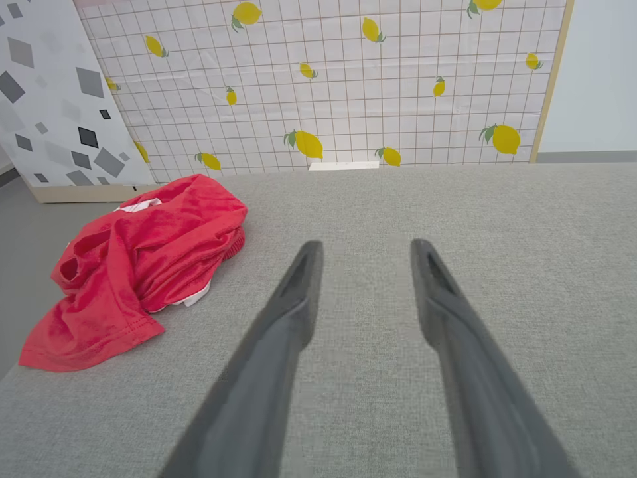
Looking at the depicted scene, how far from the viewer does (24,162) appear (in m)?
1.225

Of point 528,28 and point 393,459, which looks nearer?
point 393,459

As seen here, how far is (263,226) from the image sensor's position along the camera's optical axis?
39.2 cm

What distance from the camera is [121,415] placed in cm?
24.7

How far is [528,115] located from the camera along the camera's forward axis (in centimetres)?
81.0

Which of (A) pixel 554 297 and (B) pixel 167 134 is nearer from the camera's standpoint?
(A) pixel 554 297

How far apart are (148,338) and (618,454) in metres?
0.348

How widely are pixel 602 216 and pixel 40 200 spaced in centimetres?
173.9

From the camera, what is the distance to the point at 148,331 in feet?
0.923

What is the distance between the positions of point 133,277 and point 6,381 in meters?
0.149

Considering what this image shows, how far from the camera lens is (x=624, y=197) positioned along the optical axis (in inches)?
13.26

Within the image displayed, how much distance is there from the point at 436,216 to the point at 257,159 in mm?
810

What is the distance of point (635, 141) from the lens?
35.81 inches

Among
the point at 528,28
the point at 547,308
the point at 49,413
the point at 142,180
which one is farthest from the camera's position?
the point at 142,180

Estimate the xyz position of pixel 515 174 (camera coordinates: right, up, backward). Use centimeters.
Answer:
(27.2, 9.0, -41.8)

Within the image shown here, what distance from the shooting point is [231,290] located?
0.318 meters

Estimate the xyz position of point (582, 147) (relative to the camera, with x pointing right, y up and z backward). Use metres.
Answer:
(0.867, 0.303, -0.951)

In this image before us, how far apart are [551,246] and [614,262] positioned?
0.053 m

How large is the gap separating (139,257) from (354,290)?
19.3cm

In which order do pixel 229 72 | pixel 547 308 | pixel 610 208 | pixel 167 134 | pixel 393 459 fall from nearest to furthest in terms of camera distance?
pixel 393 459, pixel 547 308, pixel 610 208, pixel 229 72, pixel 167 134

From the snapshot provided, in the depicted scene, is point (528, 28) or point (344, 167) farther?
point (344, 167)

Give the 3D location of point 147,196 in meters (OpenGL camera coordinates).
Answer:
(-0.191, 0.048, -0.382)

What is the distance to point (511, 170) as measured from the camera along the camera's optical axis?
427 millimetres
